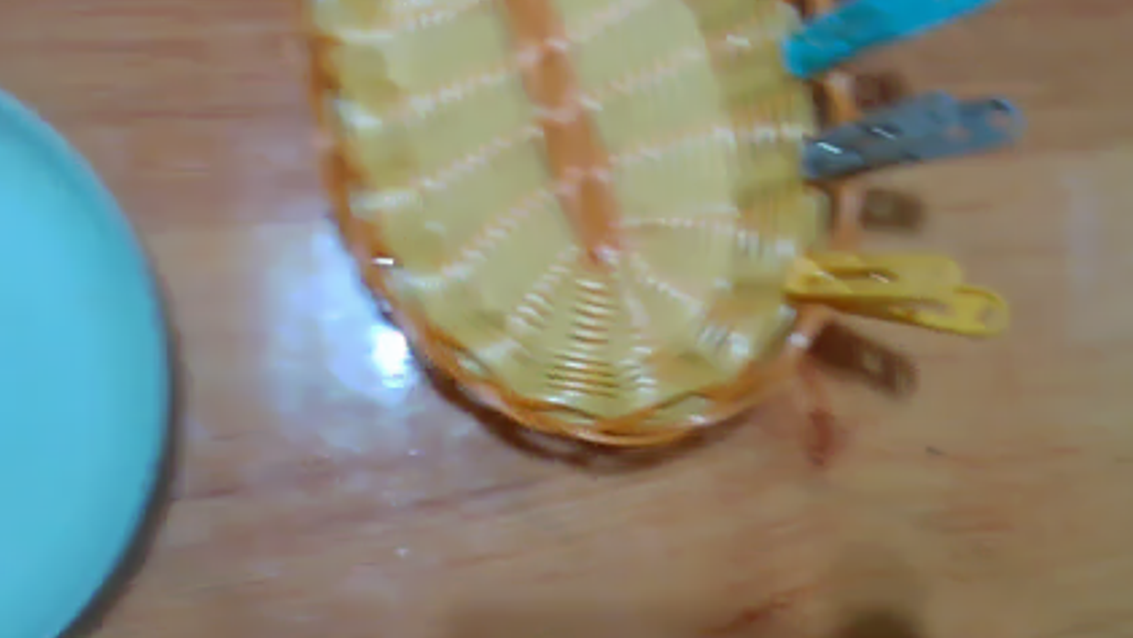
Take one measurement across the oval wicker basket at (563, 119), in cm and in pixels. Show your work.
True size ≈ 14.4 cm
Edges: (337, 214), (857, 214)
Size in pixels = 857 - 337 = 520 px
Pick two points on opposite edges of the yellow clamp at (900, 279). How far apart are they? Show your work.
True size ≈ 1.7 cm
Edges: (893, 319), (905, 253)
Size in pixels = sqrt((905 - 893)^2 + (319 - 253)^2) = 67 px
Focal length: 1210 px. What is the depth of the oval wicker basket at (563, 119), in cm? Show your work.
Distance from the camera = focal length * true size / size in pixels = 1210 * 14.4 / 520 = 33.5 cm
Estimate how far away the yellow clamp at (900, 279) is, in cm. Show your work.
Distance from the camera = focal length * true size / size in pixels = 1210 * 1.7 / 67 = 30.7 cm
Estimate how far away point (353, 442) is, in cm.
35.3
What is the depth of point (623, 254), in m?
0.34
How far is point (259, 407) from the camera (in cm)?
35.4
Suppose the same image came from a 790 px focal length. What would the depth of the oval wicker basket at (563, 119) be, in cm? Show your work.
Distance from the camera = focal length * true size / size in pixels = 790 * 14.4 / 520 = 21.9 cm
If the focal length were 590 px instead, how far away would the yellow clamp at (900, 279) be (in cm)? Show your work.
Distance from the camera = focal length * true size / size in pixels = 590 * 1.7 / 67 = 15.0 cm
